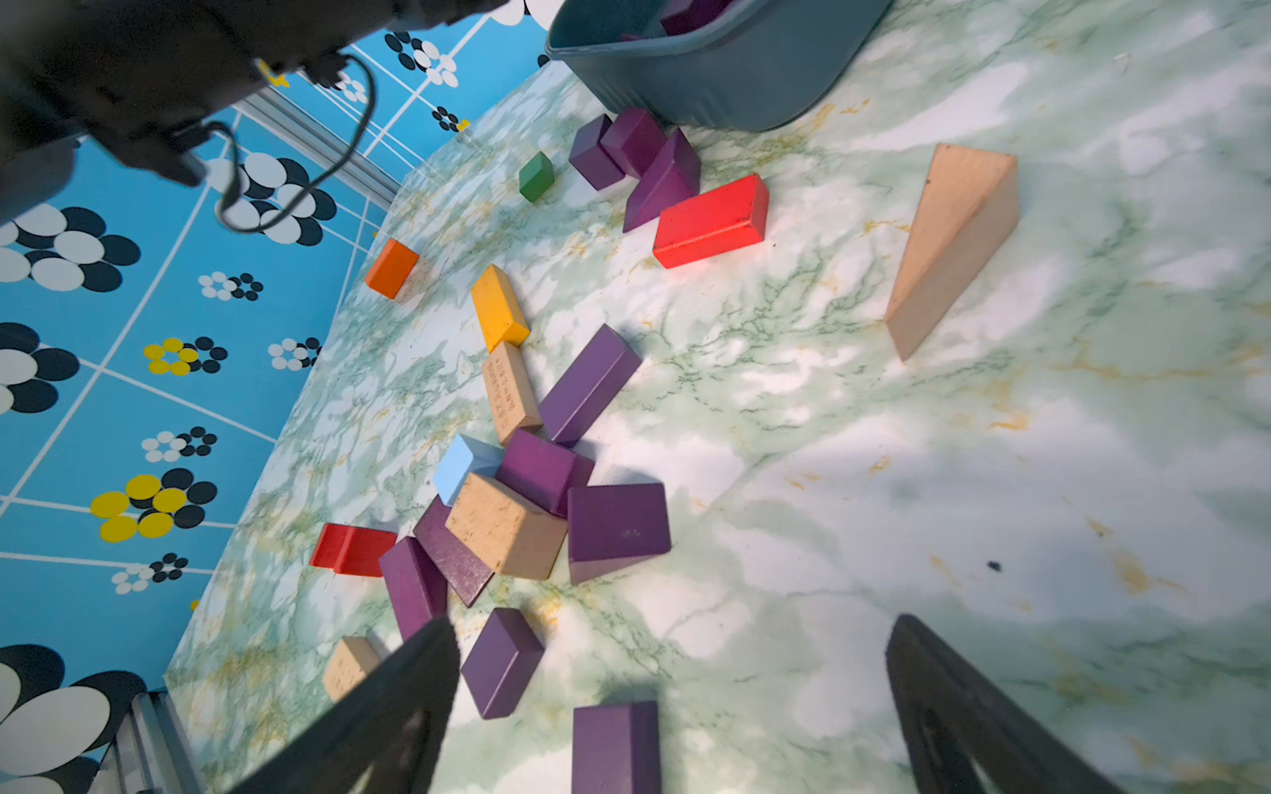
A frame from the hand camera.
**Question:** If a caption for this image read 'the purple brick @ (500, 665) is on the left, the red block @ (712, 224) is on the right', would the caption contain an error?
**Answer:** no

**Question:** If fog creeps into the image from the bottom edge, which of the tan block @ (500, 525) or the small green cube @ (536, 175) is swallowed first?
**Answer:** the tan block

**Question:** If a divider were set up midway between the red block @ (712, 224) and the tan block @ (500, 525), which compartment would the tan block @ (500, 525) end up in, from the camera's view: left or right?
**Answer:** left

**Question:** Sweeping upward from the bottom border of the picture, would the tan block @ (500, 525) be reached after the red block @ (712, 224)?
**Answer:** no

